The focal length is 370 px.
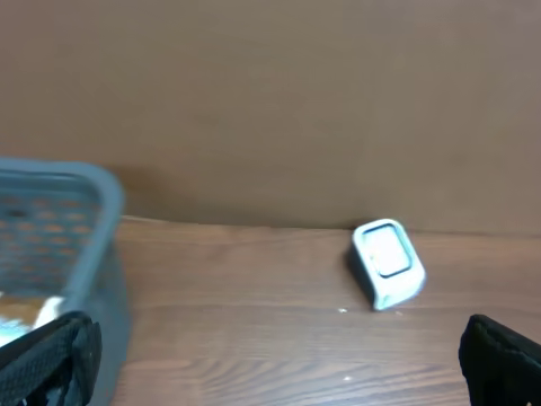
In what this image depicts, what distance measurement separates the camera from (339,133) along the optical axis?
21.89 inches

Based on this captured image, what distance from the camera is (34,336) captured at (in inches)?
3.08

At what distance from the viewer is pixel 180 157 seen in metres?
0.606

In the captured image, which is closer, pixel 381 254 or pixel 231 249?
pixel 381 254

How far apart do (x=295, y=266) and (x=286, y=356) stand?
161 millimetres

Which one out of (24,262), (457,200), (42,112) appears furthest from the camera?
(457,200)

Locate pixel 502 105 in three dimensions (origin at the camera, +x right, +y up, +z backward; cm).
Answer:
(32.4, 13.7, -50.8)

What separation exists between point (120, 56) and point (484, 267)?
70.0 centimetres

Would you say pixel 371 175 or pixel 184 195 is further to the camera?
pixel 184 195

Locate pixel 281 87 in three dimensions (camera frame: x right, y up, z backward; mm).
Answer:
(15, 158, -500)

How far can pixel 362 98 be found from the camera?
0.509 m

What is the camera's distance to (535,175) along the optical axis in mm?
606

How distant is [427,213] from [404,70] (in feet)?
1.026

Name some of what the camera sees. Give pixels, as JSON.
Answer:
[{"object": "grey mesh basket", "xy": [12, 259]}]

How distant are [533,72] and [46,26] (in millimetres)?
623

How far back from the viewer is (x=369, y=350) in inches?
22.22

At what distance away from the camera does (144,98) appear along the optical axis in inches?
20.63

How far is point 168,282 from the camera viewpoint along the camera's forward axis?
2.052 ft
